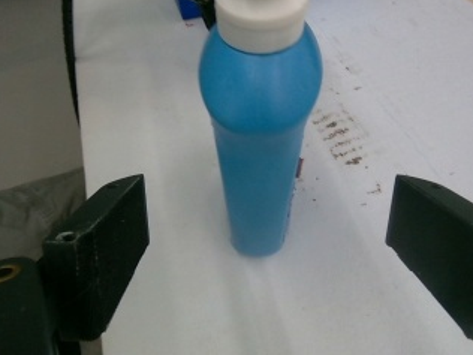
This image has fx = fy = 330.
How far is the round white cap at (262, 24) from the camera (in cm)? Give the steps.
Physical span ≈ 3.0 cm
Opposite edges: (217, 24), (303, 24)
Apparent span = 303 − 217 = 86 px
Depth = focal length × physical span ÷ apparent span = 330 × 3.0 ÷ 86 = 11.5 cm
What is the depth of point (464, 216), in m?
0.073
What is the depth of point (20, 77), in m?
1.361
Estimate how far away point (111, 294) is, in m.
0.075
